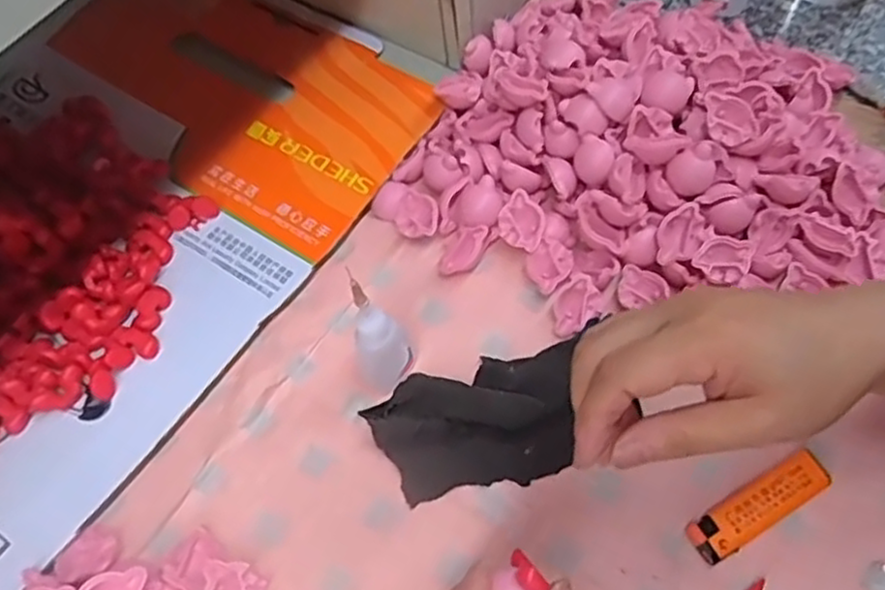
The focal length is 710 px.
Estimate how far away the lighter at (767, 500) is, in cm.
37.6
